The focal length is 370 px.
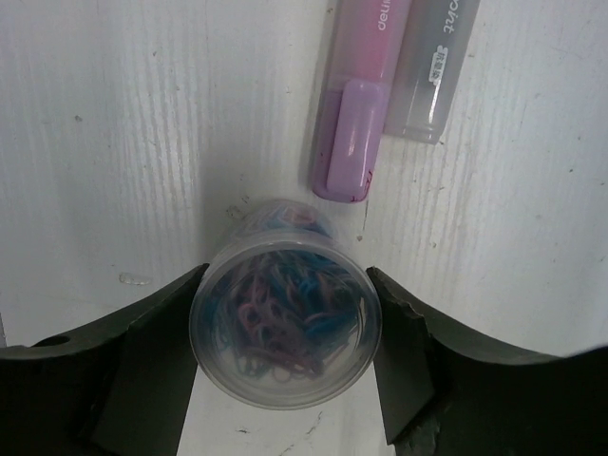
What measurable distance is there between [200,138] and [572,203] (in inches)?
6.53

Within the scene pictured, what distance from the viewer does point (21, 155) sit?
142 mm

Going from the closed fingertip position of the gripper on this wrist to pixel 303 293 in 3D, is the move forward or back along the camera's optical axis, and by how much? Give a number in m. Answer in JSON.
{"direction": "back", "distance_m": 0.035}

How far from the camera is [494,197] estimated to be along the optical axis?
0.16 meters

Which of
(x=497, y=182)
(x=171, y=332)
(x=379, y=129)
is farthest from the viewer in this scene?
(x=497, y=182)

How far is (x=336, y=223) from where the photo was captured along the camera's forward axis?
16.1 centimetres

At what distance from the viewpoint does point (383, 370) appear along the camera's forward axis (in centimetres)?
11.5

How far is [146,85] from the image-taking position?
0.454ft

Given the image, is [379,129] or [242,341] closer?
[242,341]

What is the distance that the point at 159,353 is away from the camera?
3.79 inches

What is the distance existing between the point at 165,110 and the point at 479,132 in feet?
0.42

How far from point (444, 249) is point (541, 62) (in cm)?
8.5

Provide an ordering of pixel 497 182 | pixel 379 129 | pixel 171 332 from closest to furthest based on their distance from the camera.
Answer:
pixel 171 332
pixel 379 129
pixel 497 182

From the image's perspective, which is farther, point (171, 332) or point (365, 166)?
point (365, 166)

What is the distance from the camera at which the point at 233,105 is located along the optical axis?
0.470 ft

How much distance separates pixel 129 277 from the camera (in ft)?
0.53

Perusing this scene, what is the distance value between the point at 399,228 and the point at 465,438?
0.11m

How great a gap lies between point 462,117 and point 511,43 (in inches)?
1.29

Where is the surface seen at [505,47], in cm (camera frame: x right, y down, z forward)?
(7.9, -7.4, 14.5)

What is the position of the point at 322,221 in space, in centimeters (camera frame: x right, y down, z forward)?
(0.8, -0.5, 15.6)

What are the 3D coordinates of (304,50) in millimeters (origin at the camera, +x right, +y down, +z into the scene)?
(0, -69, 139)

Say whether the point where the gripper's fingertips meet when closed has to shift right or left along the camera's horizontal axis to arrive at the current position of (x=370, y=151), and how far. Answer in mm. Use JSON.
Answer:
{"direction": "right", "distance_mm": 31}

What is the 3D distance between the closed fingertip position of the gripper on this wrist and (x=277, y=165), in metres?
0.04

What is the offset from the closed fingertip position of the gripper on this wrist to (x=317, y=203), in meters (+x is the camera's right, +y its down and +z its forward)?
(0.012, -0.029, 0.008)

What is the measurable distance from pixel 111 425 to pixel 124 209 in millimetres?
99

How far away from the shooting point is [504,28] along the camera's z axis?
0.14 metres

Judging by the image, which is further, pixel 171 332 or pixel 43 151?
pixel 43 151
